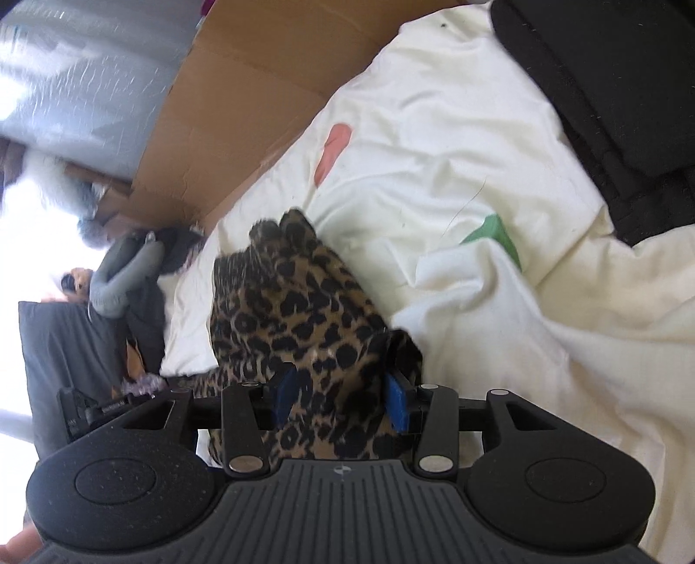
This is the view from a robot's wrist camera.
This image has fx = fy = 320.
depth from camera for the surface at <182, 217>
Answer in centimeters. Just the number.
83.2
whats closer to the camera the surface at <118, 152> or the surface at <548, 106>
surface at <548, 106>
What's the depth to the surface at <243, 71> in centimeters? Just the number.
34.0
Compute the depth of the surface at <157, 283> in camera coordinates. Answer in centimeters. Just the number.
69.9
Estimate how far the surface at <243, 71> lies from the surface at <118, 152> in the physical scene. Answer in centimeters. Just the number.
47.1
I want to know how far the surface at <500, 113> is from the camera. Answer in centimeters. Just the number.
16.7
